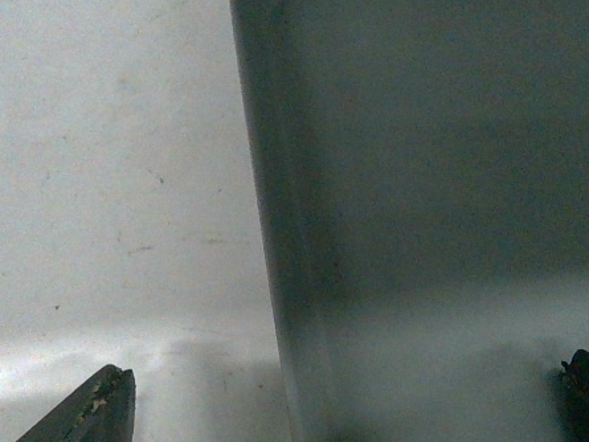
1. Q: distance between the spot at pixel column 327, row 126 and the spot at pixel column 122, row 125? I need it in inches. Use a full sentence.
A straight line from the spot at pixel column 327, row 126 to the spot at pixel column 122, row 125 would be 2.1 inches long.
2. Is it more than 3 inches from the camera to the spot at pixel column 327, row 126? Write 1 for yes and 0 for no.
1
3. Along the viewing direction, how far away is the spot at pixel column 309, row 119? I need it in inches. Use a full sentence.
By my estimate, the spot at pixel column 309, row 119 is 5.5 inches from the camera.
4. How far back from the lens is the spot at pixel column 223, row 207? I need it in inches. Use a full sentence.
The distance between the lens and the spot at pixel column 223, row 207 is 5.1 inches.
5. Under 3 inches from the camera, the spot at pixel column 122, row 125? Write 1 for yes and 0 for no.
0
